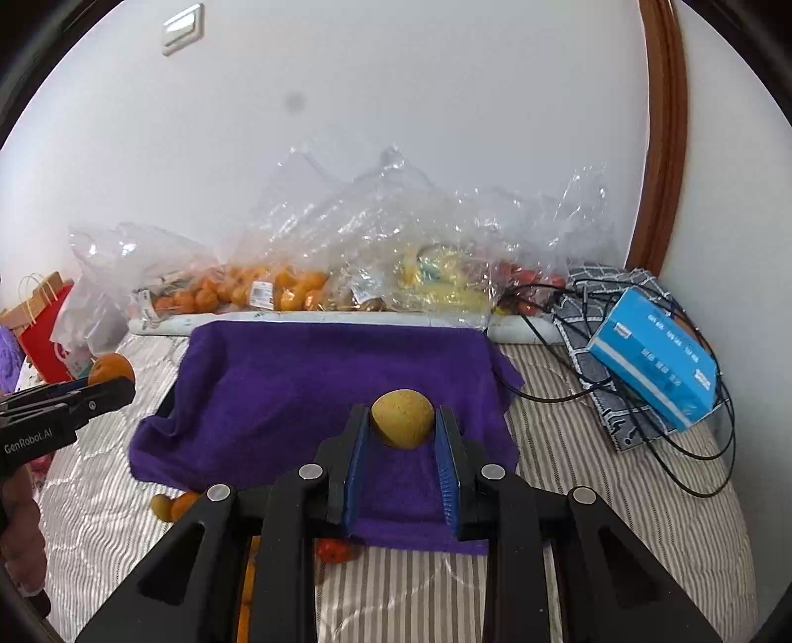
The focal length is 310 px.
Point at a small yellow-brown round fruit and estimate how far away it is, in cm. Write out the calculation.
Location: (402, 416)
Endpoints: (388, 392), (420, 443)
Apparent size = √((420 − 388)² + (443 − 392)²) = 60 px
Actual size ≈ 2.4 cm
Depth = focal length × actual size ÷ apparent size = 310 × 2.4 ÷ 60 = 12.4 cm
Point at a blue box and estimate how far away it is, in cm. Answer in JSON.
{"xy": [639, 342], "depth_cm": 22.9}
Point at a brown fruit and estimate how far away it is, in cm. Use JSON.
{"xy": [177, 505], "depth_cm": 16.5}
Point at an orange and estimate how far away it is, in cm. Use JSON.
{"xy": [207, 302], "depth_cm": 41.6}
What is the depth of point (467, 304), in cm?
33.1
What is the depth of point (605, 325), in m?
0.255
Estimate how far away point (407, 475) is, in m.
0.228
